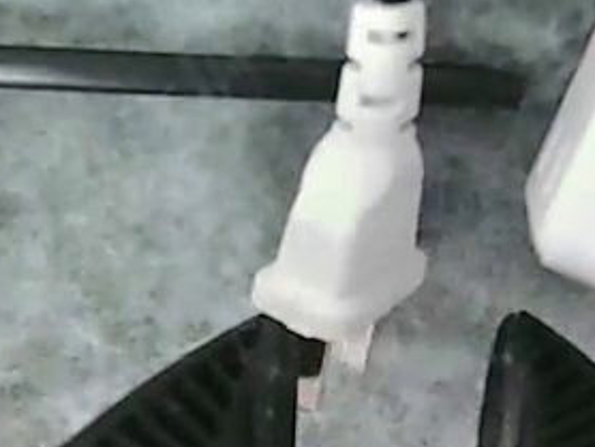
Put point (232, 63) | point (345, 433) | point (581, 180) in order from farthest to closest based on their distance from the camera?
point (345, 433) > point (232, 63) > point (581, 180)

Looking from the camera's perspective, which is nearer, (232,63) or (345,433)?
(232,63)

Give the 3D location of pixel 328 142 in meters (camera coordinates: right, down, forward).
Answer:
(0.004, -0.010, 0.114)

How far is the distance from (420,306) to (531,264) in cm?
1.6

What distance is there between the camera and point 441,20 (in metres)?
0.118

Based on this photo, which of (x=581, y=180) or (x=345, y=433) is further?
(x=345, y=433)

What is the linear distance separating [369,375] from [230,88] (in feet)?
0.154

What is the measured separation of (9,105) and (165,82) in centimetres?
2.3

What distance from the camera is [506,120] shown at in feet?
0.402

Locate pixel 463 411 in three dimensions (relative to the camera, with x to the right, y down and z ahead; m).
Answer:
(0.024, 0.027, 0.139)

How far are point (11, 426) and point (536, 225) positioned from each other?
0.086 m

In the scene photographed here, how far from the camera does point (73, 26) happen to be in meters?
0.123

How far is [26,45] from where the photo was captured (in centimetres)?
12.1

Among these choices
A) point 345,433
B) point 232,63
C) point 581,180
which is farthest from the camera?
point 345,433

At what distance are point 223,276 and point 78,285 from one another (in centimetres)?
2.0

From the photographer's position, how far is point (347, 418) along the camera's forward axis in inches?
5.57

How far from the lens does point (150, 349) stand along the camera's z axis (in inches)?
5.53

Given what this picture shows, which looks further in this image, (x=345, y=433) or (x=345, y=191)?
(x=345, y=433)

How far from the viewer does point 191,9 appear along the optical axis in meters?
0.121

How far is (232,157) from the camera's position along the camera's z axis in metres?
0.128

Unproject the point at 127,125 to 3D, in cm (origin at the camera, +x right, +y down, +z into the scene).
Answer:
(-2.2, -1.3, 12.8)

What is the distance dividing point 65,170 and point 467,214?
0.177 feet

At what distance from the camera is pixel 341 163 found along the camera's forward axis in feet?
0.368
